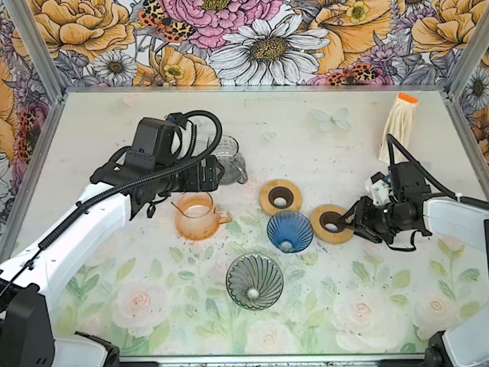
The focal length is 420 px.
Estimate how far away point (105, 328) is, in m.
0.820
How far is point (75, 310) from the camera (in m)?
0.838
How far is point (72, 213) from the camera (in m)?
0.518
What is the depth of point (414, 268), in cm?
89.5
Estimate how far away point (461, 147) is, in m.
1.120
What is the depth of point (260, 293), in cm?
84.6
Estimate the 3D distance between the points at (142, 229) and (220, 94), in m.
0.480
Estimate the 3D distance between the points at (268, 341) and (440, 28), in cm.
89.5
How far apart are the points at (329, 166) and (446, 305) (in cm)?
39.6
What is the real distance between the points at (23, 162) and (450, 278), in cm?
106.8
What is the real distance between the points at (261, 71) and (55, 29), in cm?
57.9
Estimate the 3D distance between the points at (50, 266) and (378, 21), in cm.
96.8
